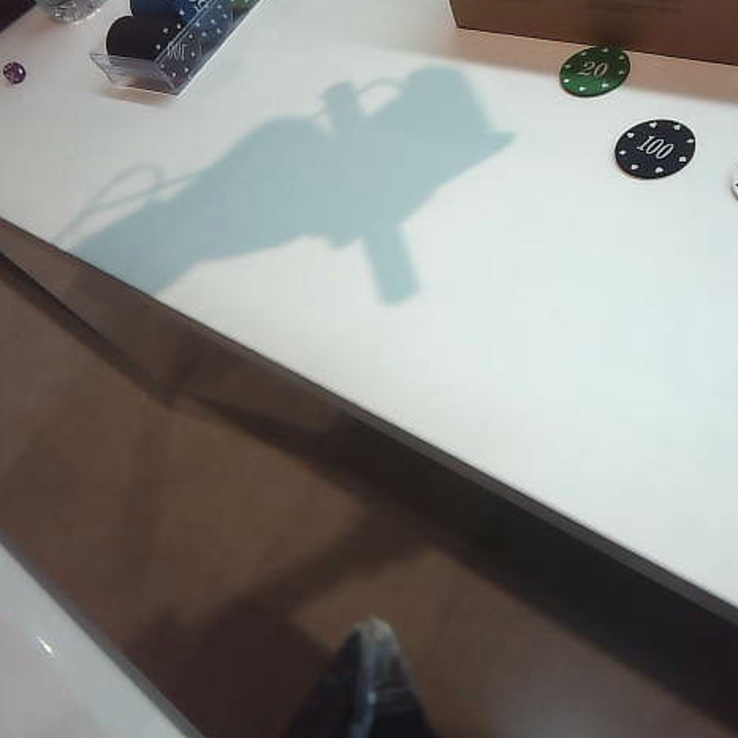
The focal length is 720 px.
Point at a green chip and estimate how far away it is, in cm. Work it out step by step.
Location: (596, 68)
Edges: (561, 82), (627, 60)
Size in pixels = sqrt((627 - 561)^2 + (82 - 60)^2) = 70 px
True size ≈ 3.7 cm
Distance = focal length * true size / size in pixels = 720 * 3.7 / 70 = 38.1 cm
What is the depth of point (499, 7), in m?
0.431
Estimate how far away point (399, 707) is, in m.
0.084
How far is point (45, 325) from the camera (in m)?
1.464
